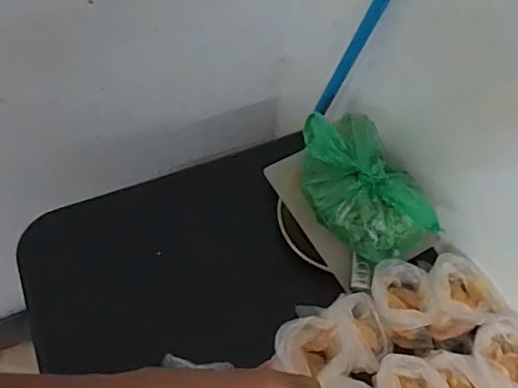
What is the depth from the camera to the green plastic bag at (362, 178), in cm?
76.4
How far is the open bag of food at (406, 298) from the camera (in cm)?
75.4
